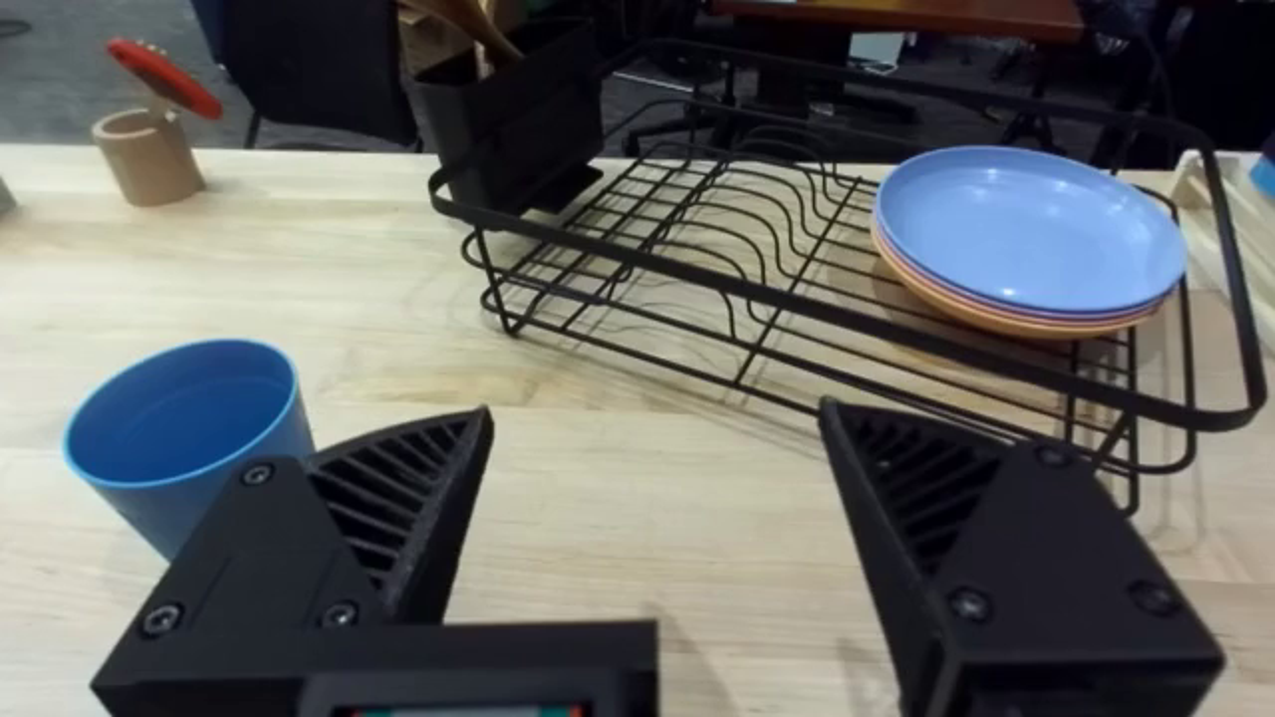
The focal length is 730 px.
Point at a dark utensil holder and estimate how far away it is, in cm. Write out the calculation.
Pixel: (524, 112)
Endpoints: (508, 67), (554, 211)
Size in the image = sqrt((554 - 508)**2 + (211 - 67)**2) = 151 px
Actual size ~ 10.0 cm
Depth = focal length * actual size / size in the image = 730 * 10.0 / 151 = 48.3 cm
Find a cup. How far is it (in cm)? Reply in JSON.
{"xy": [196, 409], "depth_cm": 29.6}
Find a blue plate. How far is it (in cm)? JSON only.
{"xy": [1020, 226], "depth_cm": 48.7}
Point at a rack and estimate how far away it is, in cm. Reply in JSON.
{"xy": [714, 251], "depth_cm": 50.7}
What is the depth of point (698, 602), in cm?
31.5
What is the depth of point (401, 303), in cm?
48.3
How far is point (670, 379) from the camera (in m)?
0.42
